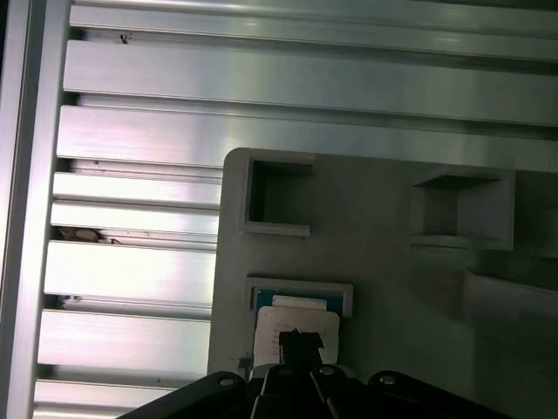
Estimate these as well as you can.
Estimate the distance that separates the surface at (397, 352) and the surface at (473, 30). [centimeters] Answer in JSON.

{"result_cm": 19.7}

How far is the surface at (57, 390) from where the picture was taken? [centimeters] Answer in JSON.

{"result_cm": 19.7}

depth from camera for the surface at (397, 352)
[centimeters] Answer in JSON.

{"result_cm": 19.3}

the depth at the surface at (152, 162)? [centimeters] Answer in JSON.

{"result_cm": 20.1}

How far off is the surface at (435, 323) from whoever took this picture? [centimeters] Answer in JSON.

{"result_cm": 19.3}

